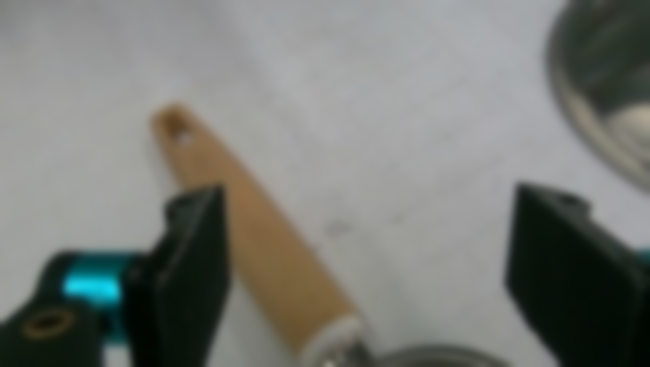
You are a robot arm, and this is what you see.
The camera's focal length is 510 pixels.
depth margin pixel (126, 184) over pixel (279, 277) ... 0.05 m.
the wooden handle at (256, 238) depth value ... 0.15 m.
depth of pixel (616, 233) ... 0.16 m.
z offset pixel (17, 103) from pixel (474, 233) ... 0.07 m.
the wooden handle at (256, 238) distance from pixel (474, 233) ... 0.07 m.
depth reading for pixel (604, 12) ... 0.21 m.
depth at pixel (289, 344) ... 0.14 m.
